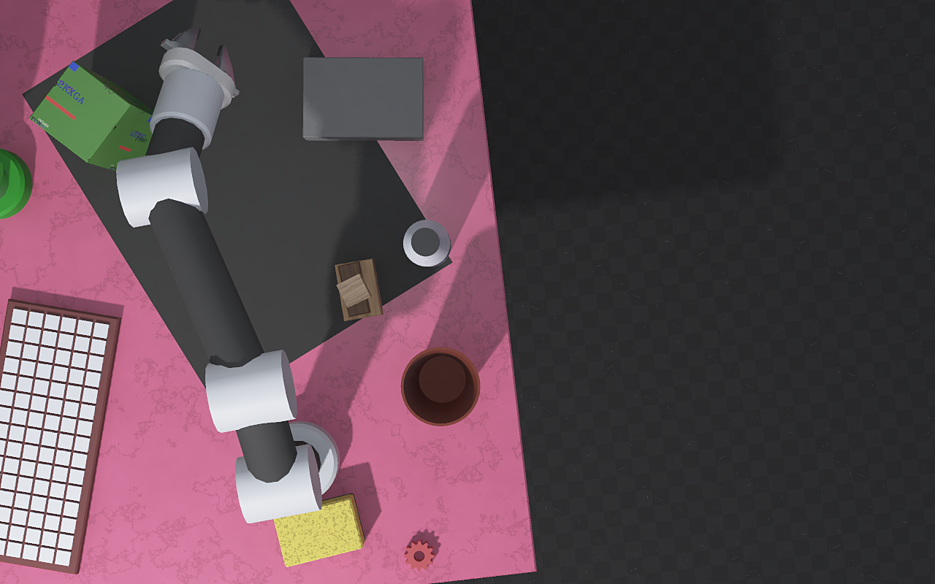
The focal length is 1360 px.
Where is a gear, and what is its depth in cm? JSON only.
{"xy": [414, 560], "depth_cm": 157.4}
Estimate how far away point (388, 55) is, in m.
1.580
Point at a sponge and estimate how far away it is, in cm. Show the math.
Pixel: (321, 531)
Endpoints: (279, 540), (359, 520)
Apparent size = √((359 − 279)² + (540 − 520)²) = 82 px
Physical size ≈ 9.4 cm
Distance from the camera = focal length × physical size ÷ apparent size = 1360 × 9.4 ÷ 82 = 155.9 cm
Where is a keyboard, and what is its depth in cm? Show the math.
Pixel: (51, 429)
Endpoints: (22, 565), (64, 308)
Apparent size = √((64 − 22)² + (565 − 308)²) = 260 px
Physical size ≈ 30.1 cm
Distance from the camera = focal length × physical size ÷ apparent size = 1360 × 30.1 ÷ 260 = 157.4 cm
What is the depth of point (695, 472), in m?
2.210
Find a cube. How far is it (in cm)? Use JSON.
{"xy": [353, 290], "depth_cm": 149.9}
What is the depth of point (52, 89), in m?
1.384
